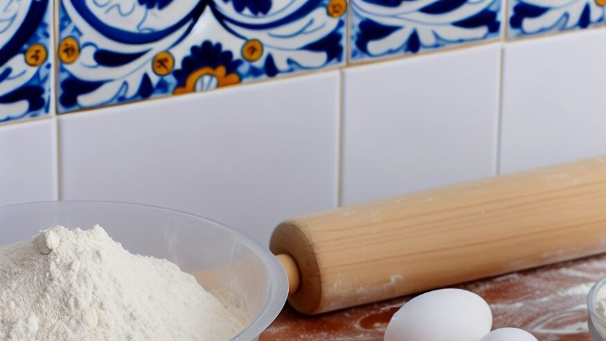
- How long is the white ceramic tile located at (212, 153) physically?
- ~7.0 inches
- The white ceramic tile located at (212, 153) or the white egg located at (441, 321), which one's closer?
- the white egg
